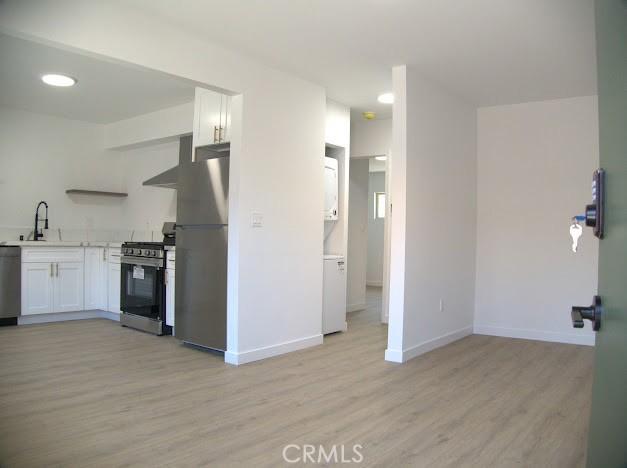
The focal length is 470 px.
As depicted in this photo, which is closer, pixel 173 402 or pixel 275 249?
pixel 173 402

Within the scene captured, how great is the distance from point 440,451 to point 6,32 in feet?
10.3

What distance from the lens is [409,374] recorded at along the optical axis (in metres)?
3.53

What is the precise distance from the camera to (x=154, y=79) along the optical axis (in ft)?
14.3

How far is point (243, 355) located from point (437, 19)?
9.27ft

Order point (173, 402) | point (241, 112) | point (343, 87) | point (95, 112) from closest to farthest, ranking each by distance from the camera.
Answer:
point (173, 402), point (241, 112), point (343, 87), point (95, 112)

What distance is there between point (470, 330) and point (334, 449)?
3.26m

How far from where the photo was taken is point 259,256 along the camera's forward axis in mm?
3867

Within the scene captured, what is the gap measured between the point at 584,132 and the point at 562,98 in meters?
0.41

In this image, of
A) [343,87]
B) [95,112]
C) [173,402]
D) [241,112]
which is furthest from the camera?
[95,112]

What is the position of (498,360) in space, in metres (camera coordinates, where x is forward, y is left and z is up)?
(3.98, -1.58, -1.08)

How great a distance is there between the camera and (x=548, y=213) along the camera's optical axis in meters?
4.82

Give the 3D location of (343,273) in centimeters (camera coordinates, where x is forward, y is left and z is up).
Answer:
(503, -32, -43)

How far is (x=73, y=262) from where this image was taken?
5.45 meters

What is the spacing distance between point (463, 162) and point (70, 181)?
16.0ft

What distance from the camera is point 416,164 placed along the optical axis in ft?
13.3

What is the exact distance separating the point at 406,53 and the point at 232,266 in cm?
217

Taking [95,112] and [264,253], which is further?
[95,112]

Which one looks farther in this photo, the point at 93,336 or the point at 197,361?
the point at 93,336

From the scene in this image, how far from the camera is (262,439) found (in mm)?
2355

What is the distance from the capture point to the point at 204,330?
13.1 ft

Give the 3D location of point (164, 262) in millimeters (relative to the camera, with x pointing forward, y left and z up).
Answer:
(4633, 1480, -283)

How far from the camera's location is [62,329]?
16.3ft
